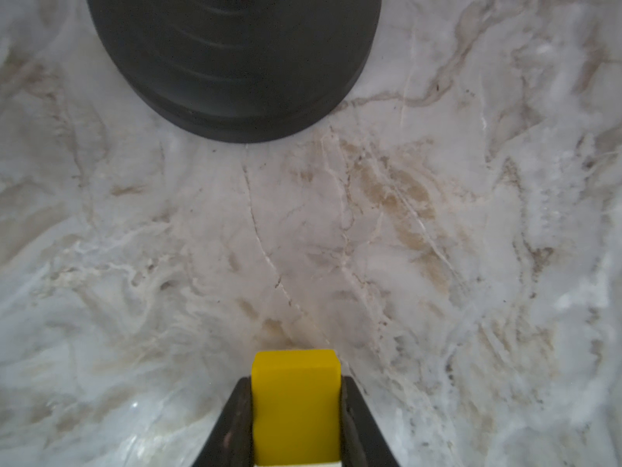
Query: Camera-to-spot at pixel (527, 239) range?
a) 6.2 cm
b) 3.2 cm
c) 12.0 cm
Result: c
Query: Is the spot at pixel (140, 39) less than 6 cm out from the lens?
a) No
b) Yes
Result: a
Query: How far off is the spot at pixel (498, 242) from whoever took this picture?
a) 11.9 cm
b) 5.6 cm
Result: a
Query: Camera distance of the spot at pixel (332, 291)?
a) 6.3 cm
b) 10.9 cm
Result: b
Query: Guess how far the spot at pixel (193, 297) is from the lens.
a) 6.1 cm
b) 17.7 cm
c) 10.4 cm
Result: c
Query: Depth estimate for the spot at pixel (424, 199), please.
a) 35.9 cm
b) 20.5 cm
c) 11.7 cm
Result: c
